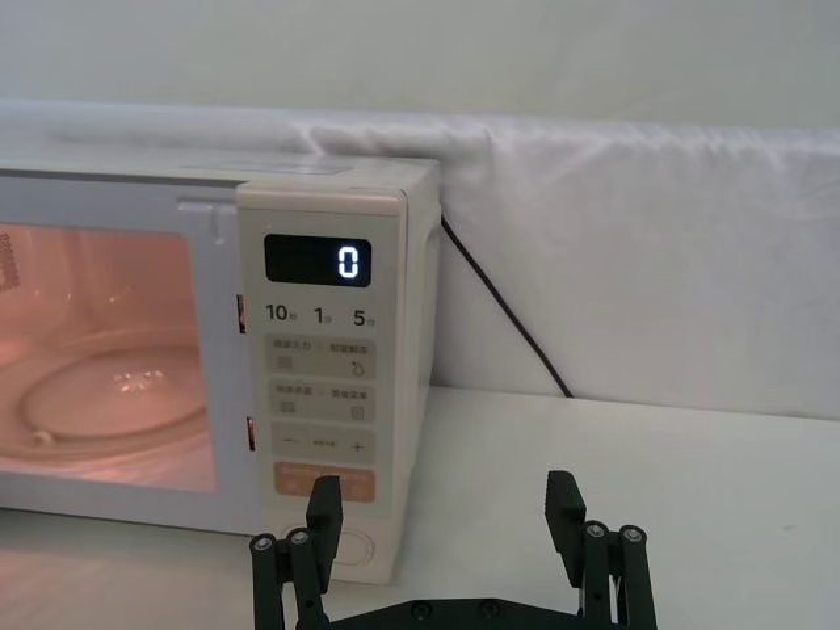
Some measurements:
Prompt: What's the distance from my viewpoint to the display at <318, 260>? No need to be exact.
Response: about 26cm

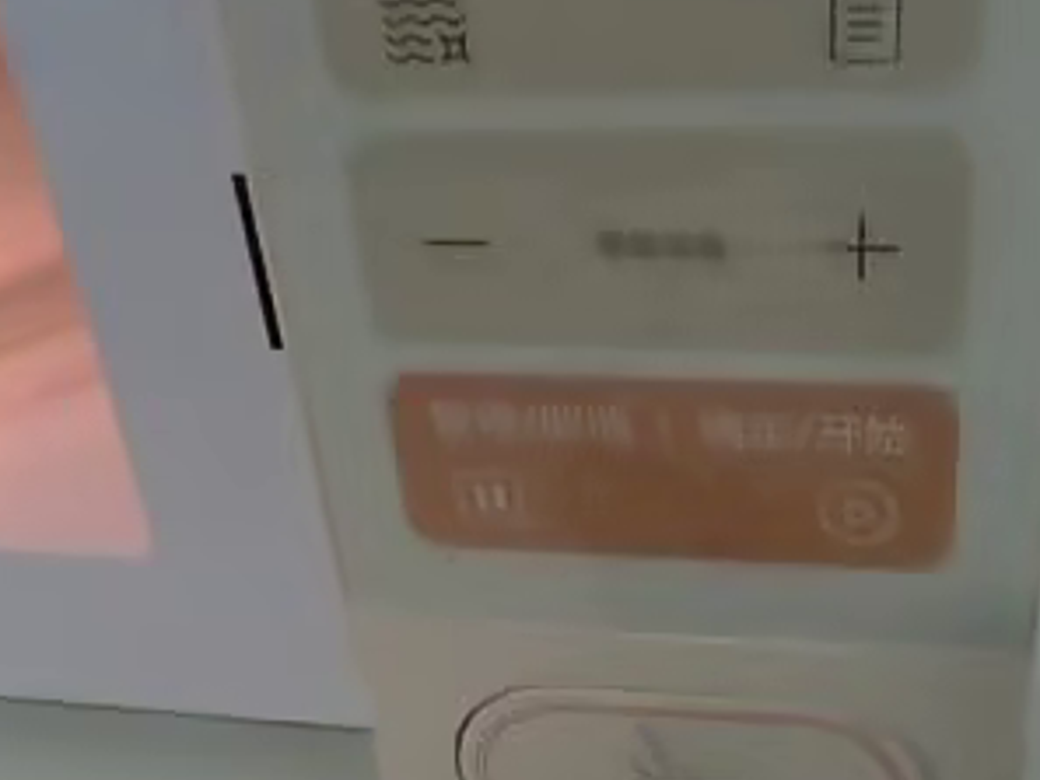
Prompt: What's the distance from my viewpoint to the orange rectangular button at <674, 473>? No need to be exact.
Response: about 15cm

